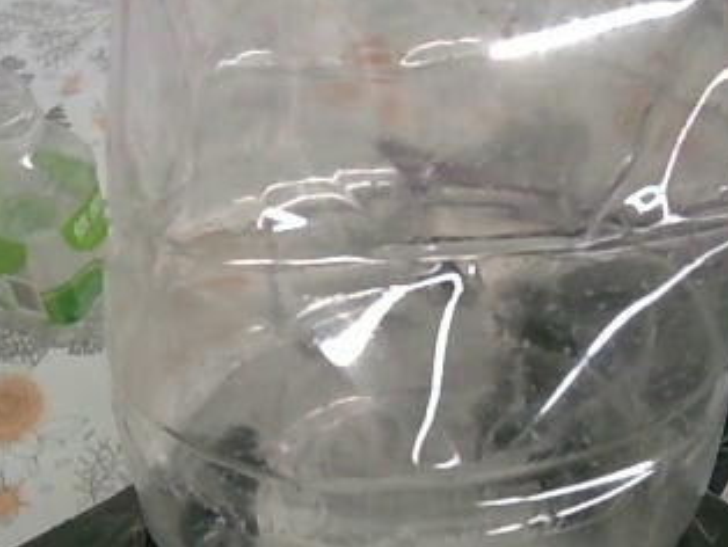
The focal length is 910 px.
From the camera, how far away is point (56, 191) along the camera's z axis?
1.412ft

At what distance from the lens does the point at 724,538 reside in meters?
0.10

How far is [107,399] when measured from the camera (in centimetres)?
49.3

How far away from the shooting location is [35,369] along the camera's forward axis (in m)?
0.50

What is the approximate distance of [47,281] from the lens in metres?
0.46

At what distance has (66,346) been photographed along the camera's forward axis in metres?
0.51

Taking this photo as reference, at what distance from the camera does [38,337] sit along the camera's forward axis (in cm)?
51.2

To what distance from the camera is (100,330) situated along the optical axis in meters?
0.52

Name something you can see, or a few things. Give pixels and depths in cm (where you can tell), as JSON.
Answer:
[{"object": "green bottle", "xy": [35, 216], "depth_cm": 42.8}, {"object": "clear bottle", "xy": [427, 307]}]
